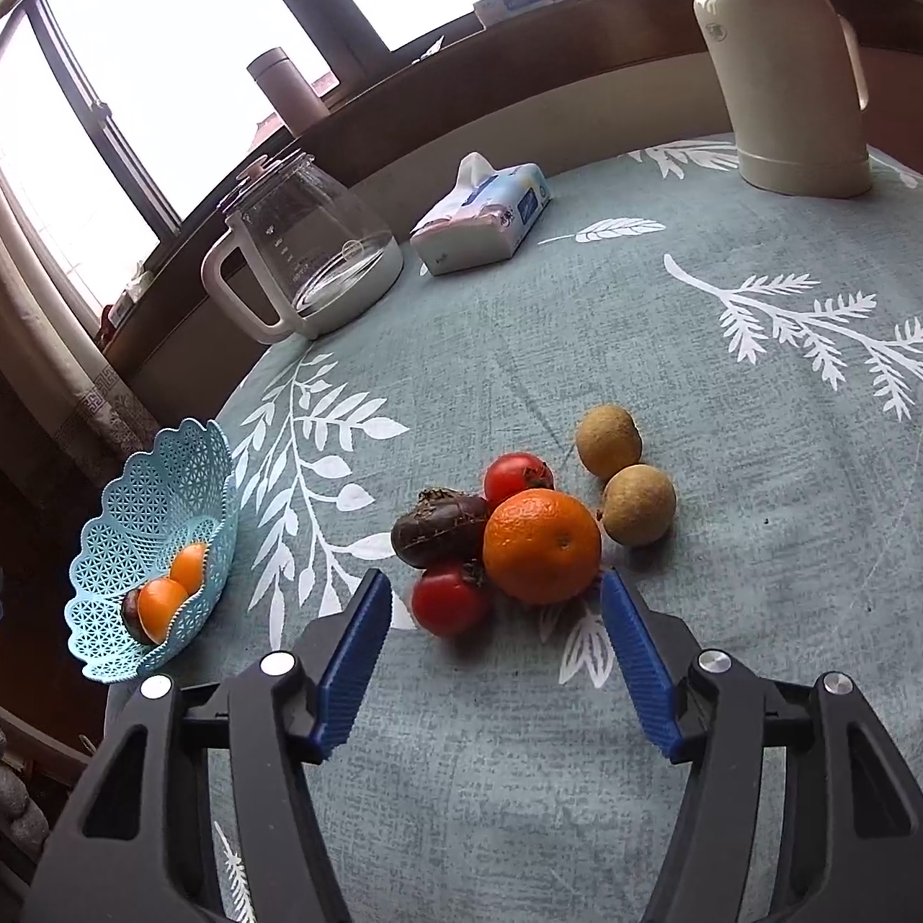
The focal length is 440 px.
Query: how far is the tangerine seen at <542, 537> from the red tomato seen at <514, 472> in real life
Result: Around 0.042 m, point to point.
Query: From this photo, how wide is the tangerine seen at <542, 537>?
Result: Around 0.038 m across.
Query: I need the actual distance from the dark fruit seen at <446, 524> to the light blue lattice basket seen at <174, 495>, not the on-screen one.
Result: 0.307 m
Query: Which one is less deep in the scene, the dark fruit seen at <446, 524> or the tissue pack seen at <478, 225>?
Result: It's the dark fruit.
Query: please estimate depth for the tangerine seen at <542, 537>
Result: The tangerine seen at <542, 537> sits about 0.135 m away.
